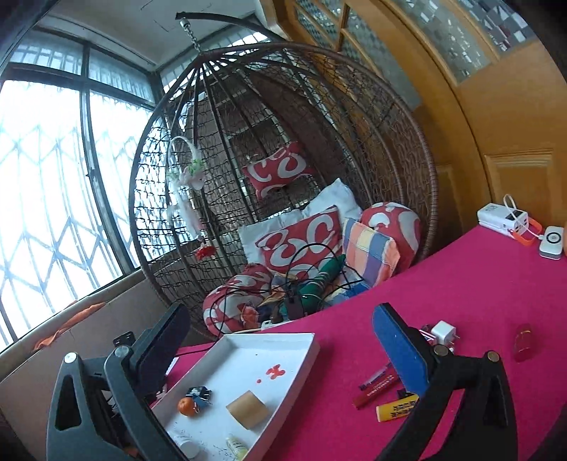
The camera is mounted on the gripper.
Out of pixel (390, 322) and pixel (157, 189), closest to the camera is pixel (390, 322).
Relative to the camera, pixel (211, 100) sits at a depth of 741 mm.
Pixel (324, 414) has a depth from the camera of 218 mm.
